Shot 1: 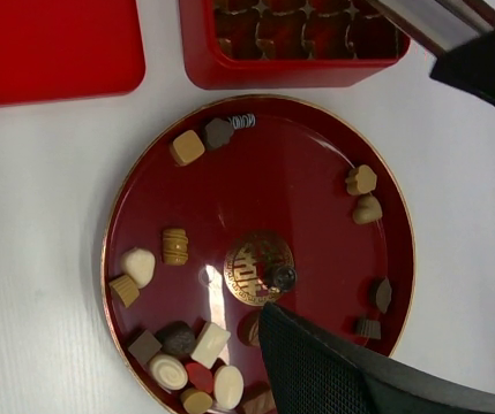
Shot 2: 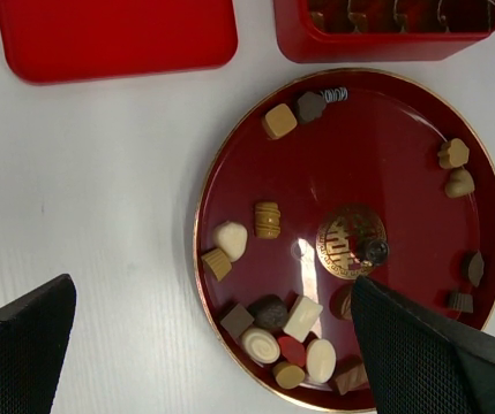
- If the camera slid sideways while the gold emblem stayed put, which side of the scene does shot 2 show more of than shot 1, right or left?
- Left
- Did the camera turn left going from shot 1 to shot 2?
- Yes
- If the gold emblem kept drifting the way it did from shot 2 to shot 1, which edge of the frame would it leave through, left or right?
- Left
